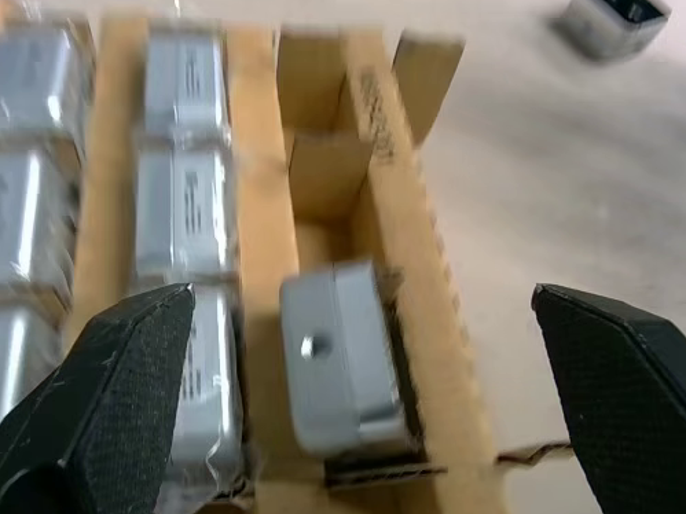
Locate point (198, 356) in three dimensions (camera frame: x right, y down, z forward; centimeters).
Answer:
(-3.1, 2.1, 11.4)

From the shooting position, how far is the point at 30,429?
59 millimetres

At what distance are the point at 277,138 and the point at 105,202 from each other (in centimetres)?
5.4

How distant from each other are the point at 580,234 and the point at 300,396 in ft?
0.505

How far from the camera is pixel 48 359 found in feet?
0.400

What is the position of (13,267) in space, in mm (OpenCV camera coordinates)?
(-77, 2, 122)

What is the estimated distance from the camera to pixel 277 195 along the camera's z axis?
0.154 metres

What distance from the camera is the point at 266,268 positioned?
13.8 centimetres

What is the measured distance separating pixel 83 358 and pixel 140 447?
0.015 meters

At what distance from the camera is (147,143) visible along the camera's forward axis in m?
0.146

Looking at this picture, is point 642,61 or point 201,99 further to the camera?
point 642,61

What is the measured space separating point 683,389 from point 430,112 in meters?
0.171

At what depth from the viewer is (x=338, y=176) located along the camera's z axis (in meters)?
0.176

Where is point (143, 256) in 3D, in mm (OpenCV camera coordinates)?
(-47, 0, 127)

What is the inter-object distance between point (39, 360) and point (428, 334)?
9.3cm

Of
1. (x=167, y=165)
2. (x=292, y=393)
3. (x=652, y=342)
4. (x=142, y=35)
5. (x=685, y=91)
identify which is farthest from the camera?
(x=685, y=91)

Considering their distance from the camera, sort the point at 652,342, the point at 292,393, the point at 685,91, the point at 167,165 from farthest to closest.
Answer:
the point at 685,91, the point at 167,165, the point at 292,393, the point at 652,342

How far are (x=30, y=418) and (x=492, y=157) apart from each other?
0.209 m

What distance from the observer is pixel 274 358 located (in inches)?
5.01

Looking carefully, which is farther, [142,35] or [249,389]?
[142,35]

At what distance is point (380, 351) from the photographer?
0.123 metres

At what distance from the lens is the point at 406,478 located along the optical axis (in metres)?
0.125
